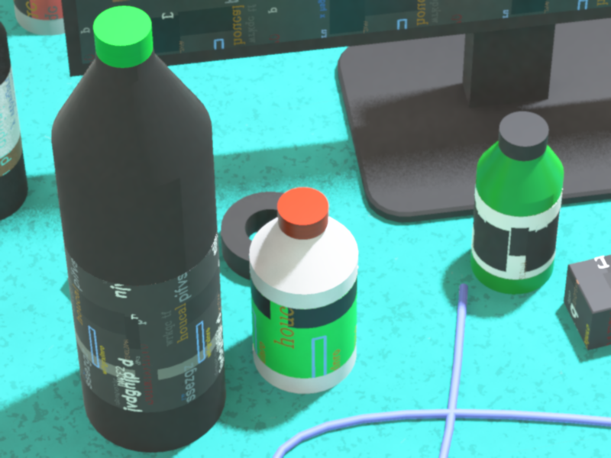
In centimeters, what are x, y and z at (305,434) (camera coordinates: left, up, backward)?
(0.0, -12.5, -142.4)

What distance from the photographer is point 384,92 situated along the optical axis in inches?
63.55

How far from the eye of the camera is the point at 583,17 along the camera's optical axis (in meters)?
1.543

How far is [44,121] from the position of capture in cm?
161.2

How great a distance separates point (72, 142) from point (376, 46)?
435 millimetres

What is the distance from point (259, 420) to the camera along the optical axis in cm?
143.8

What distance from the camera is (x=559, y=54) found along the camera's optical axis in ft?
5.375

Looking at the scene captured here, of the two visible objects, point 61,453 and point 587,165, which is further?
point 587,165

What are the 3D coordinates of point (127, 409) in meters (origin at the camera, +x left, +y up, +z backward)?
(0.106, -0.107, -1.393)

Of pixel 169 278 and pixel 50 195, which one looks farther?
pixel 50 195

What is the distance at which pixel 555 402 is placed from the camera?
144.5 centimetres

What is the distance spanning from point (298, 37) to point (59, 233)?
8.02 inches

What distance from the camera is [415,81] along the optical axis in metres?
1.622

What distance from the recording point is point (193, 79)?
5.375 ft

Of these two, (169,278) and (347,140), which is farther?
(347,140)

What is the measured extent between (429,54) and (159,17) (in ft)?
0.774

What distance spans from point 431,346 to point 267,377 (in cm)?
10.6
